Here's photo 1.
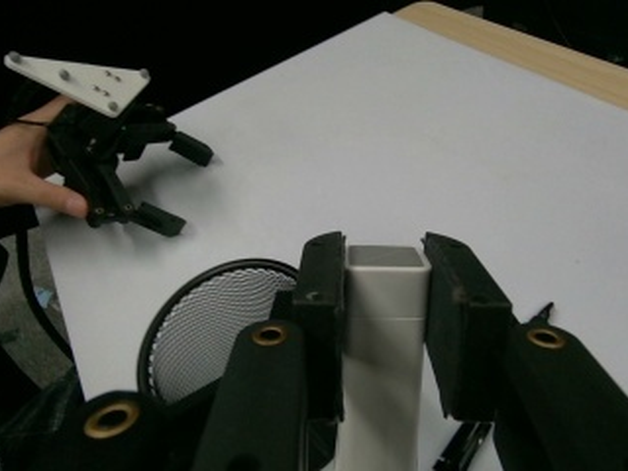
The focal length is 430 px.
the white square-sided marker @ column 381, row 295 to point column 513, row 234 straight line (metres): 0.258
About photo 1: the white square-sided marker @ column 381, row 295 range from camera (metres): 0.096
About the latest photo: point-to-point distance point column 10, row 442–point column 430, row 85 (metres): 0.521
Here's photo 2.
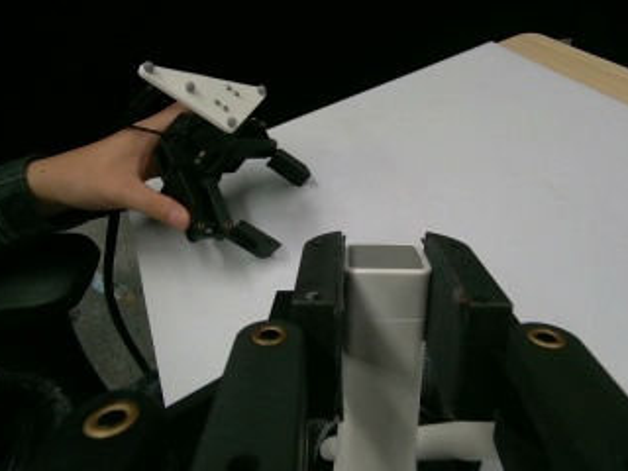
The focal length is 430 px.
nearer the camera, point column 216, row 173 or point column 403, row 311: point column 403, row 311
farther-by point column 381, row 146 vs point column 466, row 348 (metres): 0.376
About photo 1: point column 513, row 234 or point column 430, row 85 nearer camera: point column 513, row 234
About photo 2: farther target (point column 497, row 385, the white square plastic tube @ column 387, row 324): white square plastic tube @ column 387, row 324
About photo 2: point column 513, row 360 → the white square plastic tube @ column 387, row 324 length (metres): 0.035
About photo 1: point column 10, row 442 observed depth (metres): 0.374
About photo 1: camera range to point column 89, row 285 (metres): 0.373
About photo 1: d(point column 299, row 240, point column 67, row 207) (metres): 0.182
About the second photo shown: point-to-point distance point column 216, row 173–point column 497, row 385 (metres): 0.319
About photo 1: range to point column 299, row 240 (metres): 0.356
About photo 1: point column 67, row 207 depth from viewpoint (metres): 0.343
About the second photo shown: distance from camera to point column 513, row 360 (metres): 0.068
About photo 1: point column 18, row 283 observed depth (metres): 1.328
